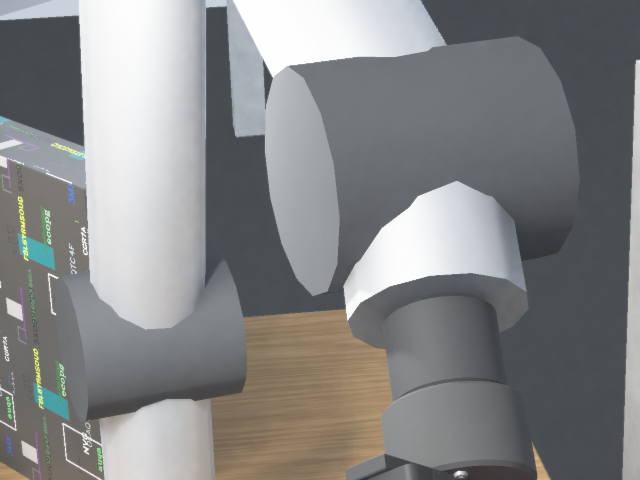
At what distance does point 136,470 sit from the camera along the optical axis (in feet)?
3.77

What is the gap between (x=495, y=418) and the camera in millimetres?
664

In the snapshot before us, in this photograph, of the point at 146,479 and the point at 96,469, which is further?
the point at 96,469

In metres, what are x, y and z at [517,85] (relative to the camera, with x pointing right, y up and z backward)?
(0.080, 0.062, -0.714)

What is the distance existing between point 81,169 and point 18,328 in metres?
0.15

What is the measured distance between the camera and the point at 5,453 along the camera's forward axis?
1.39 metres

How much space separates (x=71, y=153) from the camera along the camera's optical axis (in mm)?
1267

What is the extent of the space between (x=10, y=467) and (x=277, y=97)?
0.72 meters

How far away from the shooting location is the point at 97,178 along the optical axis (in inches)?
41.61

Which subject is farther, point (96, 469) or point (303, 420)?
point (303, 420)

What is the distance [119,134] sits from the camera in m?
1.03

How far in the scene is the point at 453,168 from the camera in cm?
69.9

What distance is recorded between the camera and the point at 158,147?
1.03m

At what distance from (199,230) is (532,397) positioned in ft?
6.80

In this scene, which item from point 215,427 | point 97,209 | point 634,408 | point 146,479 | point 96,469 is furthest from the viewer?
point 634,408

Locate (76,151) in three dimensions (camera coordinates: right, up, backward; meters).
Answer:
(-0.175, 0.064, -1.271)

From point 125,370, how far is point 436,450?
471mm

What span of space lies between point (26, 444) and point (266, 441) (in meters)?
0.19

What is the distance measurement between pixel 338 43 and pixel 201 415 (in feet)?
1.54

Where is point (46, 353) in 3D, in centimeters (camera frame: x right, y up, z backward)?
(-20.0, -8.3, -129.4)

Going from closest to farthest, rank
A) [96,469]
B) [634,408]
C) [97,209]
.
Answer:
[97,209]
[96,469]
[634,408]

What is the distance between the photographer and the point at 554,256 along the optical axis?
12.151ft

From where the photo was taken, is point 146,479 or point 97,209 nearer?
point 97,209
